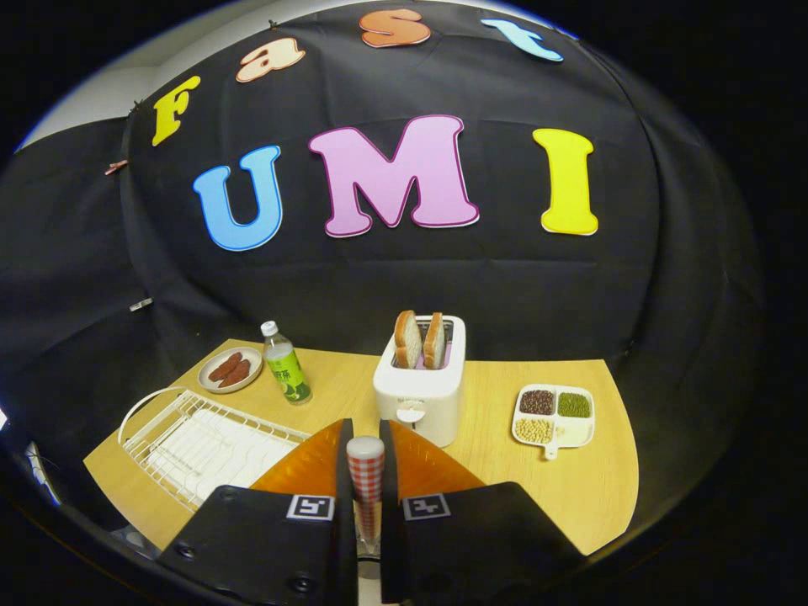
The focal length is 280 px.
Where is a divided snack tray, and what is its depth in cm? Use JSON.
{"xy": [570, 432], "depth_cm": 32.1}
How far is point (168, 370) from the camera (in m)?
0.973
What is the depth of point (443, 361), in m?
0.382
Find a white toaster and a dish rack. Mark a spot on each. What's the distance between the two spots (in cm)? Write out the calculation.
White toaster: pixel (420, 392), depth: about 33.2 cm
Dish rack: pixel (204, 447), depth: about 42.7 cm
Gap across the image: about 45.0 cm
Depth gap = 42.7 - 33.2 = 9.5 cm
Distance = sqrt(gap across the image^2 + depth gap^2) = sqrt(45.0^2 + 9.5^2) = 46.0 cm
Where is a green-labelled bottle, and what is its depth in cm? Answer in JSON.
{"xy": [279, 352], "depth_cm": 48.8}
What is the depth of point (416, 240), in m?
0.588
